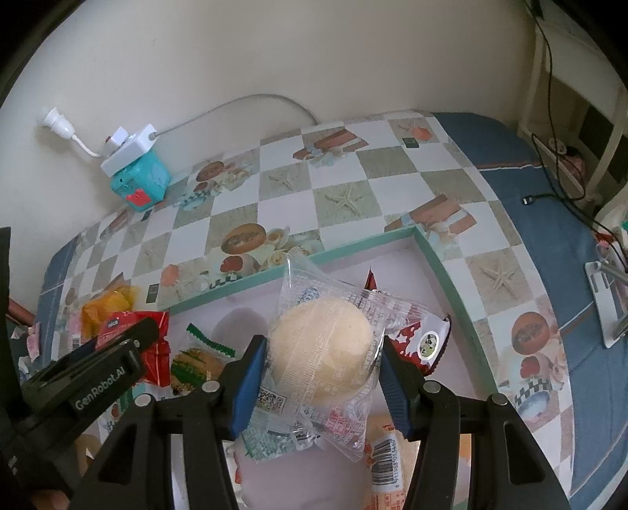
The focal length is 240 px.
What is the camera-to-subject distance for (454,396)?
66 mm

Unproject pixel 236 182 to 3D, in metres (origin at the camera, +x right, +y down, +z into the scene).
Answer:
(-0.113, -0.131, 0.302)

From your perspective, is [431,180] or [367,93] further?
[367,93]

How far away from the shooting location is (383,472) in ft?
0.34

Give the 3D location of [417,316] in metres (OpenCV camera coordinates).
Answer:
(0.068, 0.028, 0.157)

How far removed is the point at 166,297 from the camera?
9.27 inches

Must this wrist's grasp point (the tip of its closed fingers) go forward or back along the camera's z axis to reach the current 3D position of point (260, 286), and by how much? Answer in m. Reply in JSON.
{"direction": "forward", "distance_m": 0.073}

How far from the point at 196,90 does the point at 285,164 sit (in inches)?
7.49

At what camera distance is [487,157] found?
0.26 meters

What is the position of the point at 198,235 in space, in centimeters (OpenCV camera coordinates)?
(-14.8, -5.0, 26.8)

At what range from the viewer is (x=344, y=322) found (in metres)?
0.11

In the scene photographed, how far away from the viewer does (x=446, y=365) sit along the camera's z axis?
15.9 centimetres

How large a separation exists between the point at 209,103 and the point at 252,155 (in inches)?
4.57

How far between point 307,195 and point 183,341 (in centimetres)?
20.4

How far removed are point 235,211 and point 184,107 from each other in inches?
8.15

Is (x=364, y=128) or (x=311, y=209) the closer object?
(x=311, y=209)

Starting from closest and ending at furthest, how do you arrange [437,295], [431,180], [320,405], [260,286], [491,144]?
[320,405], [437,295], [260,286], [431,180], [491,144]

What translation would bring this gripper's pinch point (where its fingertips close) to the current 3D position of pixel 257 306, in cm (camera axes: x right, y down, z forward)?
(-5.5, -1.0, 7.9)

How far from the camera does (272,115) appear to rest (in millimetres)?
312

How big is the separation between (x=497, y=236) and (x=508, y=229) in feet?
0.08

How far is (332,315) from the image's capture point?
109mm

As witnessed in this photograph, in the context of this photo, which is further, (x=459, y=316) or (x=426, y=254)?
(x=426, y=254)

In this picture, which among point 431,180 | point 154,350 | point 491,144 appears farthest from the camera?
point 491,144

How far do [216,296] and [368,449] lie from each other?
17.0 cm

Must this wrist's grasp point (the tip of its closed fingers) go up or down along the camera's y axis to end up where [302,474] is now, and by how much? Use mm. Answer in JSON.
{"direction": "down", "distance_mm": 114}

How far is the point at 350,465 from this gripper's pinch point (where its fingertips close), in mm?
105

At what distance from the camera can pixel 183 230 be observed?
279mm
